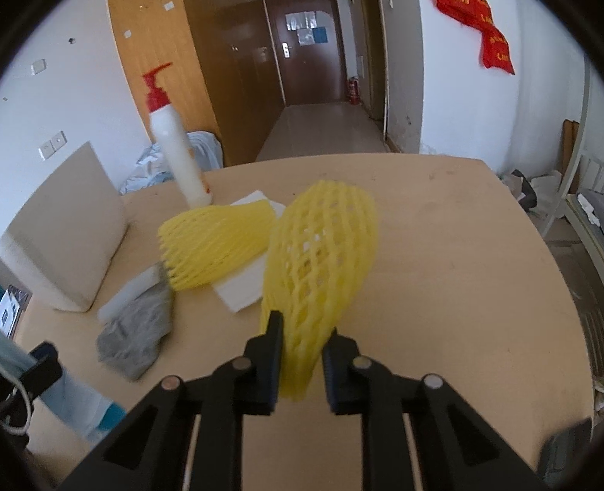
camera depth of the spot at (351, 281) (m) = 0.090
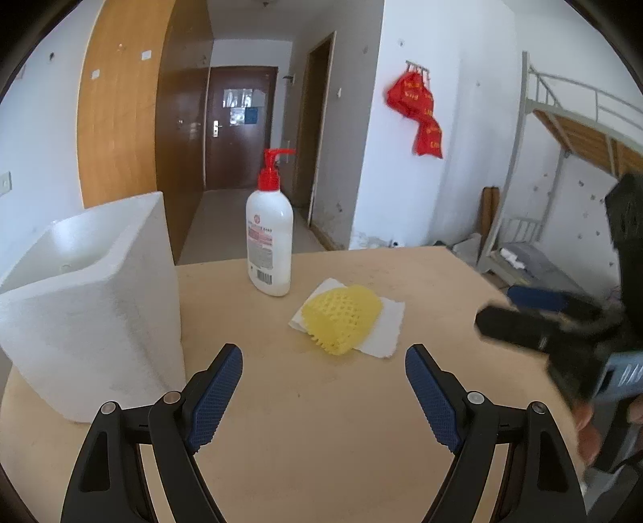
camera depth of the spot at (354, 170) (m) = 1.517
